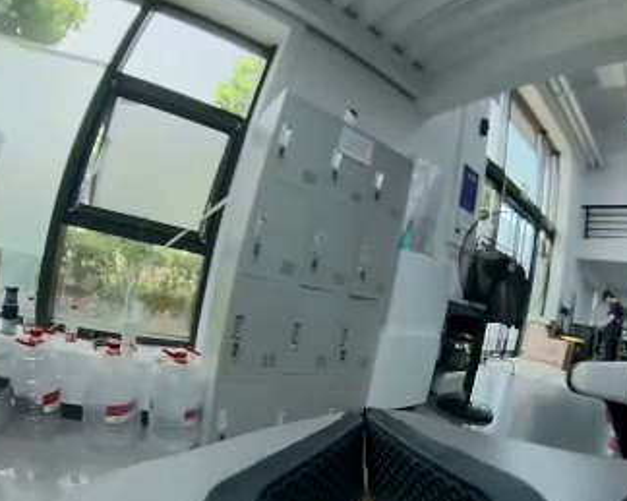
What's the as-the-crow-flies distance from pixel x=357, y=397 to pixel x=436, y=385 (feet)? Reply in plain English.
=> Roughly 2.7 ft in a straight line.
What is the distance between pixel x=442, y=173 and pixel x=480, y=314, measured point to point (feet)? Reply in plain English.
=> Approximately 4.4 ft.
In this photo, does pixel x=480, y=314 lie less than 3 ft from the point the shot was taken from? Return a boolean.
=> false
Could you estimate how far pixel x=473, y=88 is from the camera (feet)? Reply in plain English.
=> Roughly 6.1 ft from the viewpoint.
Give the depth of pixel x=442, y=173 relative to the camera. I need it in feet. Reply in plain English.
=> It's about 8.2 ft away.
